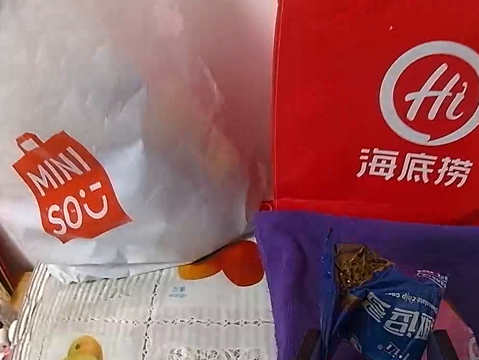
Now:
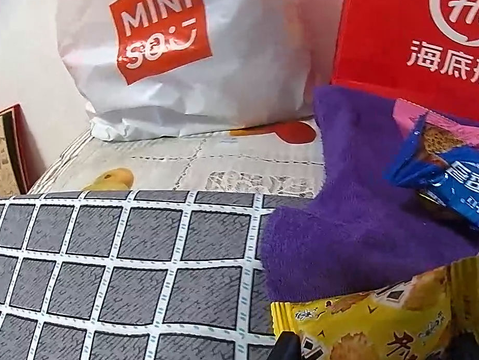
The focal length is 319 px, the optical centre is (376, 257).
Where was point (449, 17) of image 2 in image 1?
[406, 114]
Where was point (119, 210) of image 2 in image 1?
out of view
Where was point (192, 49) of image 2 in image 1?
[110, 217]
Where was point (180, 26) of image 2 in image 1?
[89, 190]
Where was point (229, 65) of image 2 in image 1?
[154, 225]
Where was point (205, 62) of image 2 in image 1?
[129, 226]
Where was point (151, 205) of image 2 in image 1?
out of view
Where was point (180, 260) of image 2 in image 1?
out of view
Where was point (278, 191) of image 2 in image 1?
out of view
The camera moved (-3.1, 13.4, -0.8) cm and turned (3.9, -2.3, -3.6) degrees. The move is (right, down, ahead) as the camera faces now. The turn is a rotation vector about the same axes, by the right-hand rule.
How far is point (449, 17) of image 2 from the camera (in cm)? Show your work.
Match in image 1: (406, 114)
Lens distortion: too large to triangulate
Depth: about 22.4 cm
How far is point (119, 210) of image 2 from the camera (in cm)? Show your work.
Match in image 1: out of view, so can't triangulate
Depth: about 14.6 cm
